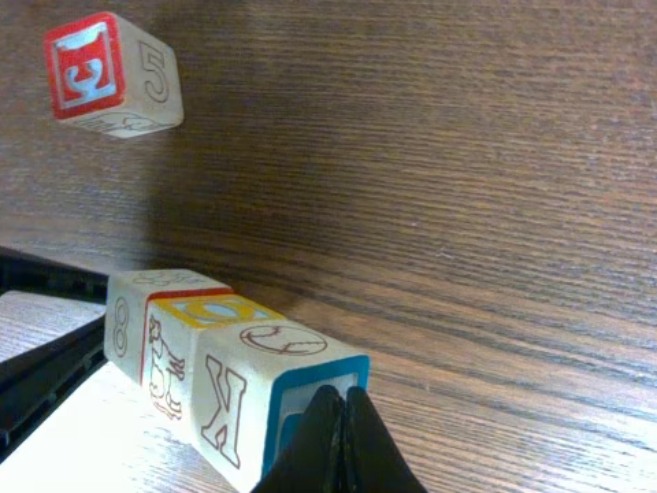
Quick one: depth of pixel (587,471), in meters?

0.134

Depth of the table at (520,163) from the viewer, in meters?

0.135

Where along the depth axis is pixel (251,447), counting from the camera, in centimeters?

9.0

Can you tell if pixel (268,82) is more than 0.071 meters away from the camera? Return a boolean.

True

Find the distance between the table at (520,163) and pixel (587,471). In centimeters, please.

9.7

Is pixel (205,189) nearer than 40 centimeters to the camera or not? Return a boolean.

True

